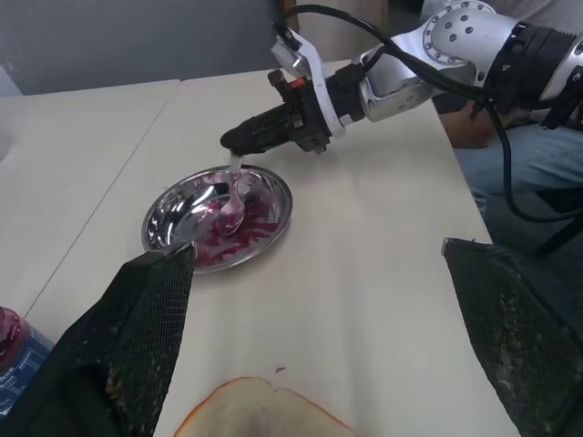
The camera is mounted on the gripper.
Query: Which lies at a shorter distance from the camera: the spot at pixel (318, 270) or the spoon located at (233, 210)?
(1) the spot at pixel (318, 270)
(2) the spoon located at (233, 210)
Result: (1)
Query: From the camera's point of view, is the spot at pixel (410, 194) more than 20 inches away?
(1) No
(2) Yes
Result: (1)
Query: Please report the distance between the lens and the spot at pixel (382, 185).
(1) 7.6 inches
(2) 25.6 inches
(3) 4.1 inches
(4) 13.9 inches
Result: (4)
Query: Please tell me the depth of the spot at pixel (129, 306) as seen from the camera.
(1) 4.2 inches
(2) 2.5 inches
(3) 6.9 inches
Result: (2)
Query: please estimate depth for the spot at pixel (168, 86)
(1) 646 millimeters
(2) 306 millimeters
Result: (1)
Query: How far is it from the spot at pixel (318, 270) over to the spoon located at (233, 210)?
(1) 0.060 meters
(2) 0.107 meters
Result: (2)
